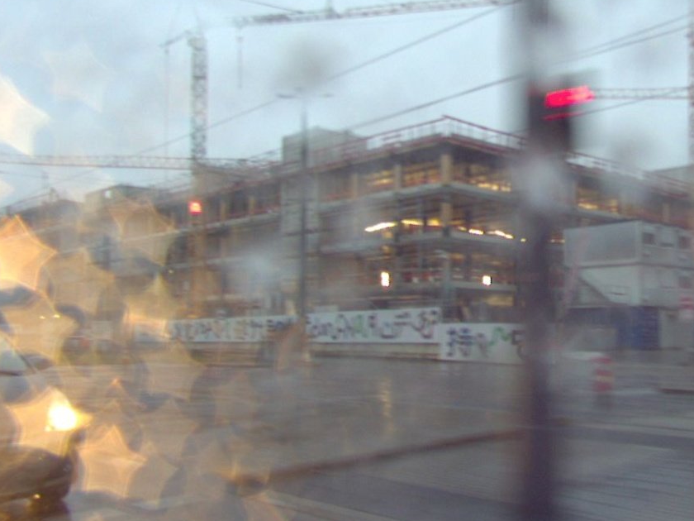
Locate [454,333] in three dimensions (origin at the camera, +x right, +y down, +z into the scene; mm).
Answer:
(6094, 3977, 45600)

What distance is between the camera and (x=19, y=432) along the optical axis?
711 centimetres

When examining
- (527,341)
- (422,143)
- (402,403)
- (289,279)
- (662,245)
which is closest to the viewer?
(402,403)

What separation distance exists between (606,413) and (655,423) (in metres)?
2.69

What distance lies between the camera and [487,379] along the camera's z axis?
43091 millimetres

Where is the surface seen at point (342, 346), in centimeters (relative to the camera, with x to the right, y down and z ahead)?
(-14, 563, 5616)

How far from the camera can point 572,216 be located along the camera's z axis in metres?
72.6

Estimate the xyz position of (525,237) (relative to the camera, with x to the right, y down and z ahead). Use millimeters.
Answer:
(15149, -1908, 68207)

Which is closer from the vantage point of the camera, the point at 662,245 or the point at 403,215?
the point at 662,245

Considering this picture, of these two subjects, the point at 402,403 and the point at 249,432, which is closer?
the point at 249,432

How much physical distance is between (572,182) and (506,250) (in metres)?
11.0

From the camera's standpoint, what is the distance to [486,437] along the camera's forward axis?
9270mm

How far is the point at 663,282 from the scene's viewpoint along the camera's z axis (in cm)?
5346

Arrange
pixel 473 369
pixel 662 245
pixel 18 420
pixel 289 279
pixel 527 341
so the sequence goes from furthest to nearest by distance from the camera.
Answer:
pixel 289 279 > pixel 662 245 > pixel 473 369 > pixel 527 341 > pixel 18 420

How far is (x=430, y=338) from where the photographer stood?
156 feet

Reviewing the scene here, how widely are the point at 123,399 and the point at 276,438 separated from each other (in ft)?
73.9

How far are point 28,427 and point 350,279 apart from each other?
229 ft

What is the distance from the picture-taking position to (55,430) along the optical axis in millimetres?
7037

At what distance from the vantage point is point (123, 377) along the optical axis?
3084 cm

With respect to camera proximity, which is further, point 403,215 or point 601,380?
point 403,215

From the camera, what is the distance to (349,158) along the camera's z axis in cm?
7173

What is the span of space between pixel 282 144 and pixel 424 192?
20.4 metres

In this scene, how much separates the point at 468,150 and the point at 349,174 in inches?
507
